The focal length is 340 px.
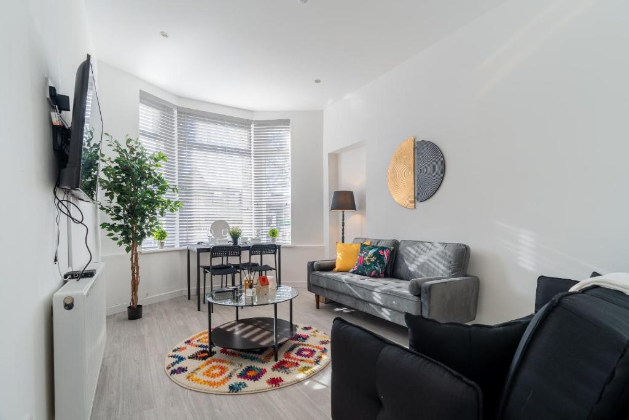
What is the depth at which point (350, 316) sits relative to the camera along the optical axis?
4.02 m

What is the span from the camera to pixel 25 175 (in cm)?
131

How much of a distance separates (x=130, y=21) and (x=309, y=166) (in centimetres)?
330

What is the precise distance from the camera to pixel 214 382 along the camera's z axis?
238 centimetres

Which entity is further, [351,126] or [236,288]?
[351,126]

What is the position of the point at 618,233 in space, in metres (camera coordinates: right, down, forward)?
(2.05, 0.16, 2.26)

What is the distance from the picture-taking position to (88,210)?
10.5 ft

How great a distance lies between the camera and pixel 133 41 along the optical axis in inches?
140

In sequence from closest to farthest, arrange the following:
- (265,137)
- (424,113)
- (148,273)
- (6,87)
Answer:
(6,87)
(424,113)
(148,273)
(265,137)

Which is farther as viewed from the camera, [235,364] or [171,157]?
[171,157]

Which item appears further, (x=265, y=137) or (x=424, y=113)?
(x=265, y=137)

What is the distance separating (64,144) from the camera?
179 centimetres

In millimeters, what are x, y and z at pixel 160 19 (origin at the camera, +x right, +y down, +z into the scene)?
(-1462, -1796, 3174)

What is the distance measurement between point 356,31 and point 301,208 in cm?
307

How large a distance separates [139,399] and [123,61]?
12.1 feet

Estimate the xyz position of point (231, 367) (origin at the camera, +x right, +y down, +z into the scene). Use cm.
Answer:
(-64, 123, 261)

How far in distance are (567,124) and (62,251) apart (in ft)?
11.8

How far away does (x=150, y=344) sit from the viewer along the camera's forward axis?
3.12m

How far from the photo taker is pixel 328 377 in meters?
2.46

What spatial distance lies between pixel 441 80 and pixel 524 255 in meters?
1.99

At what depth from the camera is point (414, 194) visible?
394 cm

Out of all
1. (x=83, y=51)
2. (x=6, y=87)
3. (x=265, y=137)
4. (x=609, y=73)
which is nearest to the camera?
(x=6, y=87)

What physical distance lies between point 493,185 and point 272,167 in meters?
3.73
